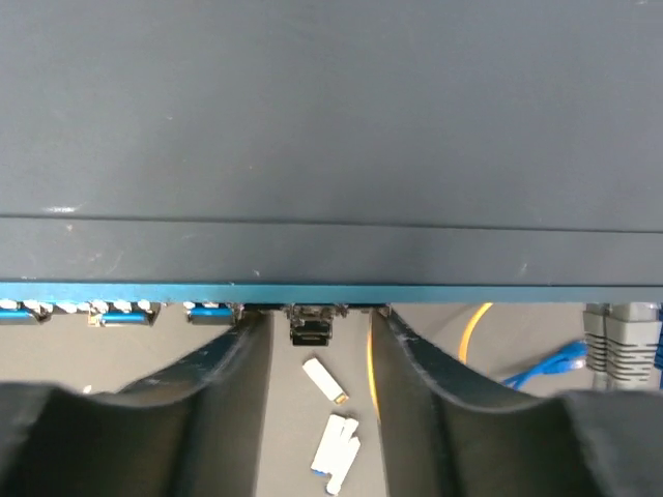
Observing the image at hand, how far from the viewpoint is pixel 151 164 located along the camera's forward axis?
0.100 m

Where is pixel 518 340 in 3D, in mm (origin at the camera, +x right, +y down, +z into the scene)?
(195, 92, 419)

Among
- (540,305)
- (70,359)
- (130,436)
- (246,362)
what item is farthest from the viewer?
(540,305)

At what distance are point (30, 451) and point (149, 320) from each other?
0.088 meters

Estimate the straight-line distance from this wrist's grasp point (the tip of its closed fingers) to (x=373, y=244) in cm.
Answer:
4.9

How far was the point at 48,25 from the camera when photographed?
0.095 metres

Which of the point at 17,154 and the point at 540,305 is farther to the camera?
the point at 540,305

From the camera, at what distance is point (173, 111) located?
0.100 m

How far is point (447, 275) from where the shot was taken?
0.361 feet

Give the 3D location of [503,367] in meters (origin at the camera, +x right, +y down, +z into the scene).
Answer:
(0.179, 0.119, 0.418)

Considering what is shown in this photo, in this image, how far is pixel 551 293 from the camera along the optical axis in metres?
0.115

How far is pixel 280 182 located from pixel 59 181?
53mm

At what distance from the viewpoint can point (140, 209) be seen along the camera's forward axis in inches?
3.94

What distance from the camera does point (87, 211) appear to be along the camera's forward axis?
0.099m

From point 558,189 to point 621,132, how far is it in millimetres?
25

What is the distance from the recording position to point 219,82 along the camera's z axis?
0.100m

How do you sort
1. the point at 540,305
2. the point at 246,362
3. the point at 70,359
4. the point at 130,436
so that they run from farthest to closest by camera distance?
1. the point at 540,305
2. the point at 70,359
3. the point at 246,362
4. the point at 130,436

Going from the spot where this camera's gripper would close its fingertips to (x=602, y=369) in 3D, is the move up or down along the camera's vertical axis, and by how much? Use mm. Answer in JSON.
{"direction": "down", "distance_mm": 21}

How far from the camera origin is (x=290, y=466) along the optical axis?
402mm

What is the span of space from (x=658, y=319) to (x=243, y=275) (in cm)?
13.3

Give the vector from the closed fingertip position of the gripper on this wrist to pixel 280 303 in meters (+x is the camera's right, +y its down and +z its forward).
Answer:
(-0.011, -0.005, -0.033)

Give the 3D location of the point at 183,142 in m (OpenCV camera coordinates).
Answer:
(-0.037, -0.027, 0.100)

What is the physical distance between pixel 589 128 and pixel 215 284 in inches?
4.37

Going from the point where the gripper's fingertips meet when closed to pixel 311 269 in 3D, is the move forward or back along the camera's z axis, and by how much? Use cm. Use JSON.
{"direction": "back", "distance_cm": 4.3}

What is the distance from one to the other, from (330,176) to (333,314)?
0.132 ft

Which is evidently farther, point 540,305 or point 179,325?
point 540,305
